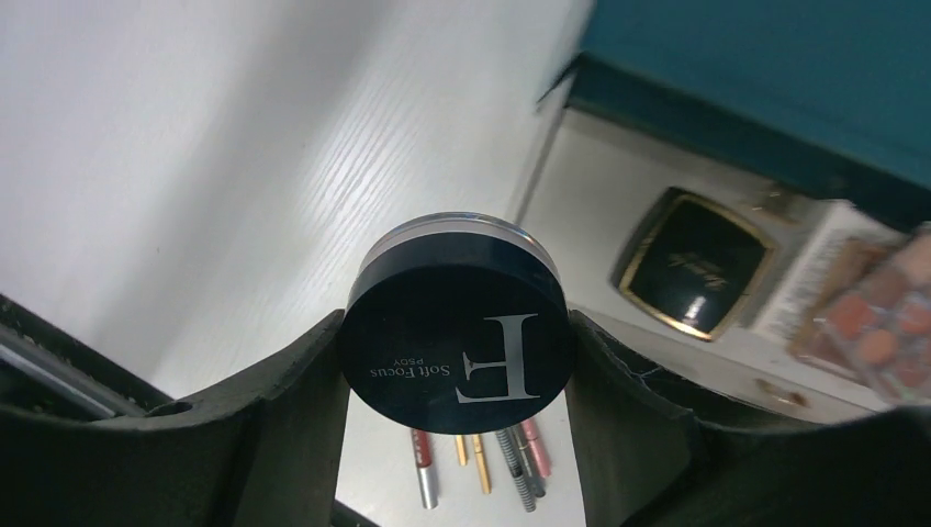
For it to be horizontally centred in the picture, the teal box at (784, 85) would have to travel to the left.
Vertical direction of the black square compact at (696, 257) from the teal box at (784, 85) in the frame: down
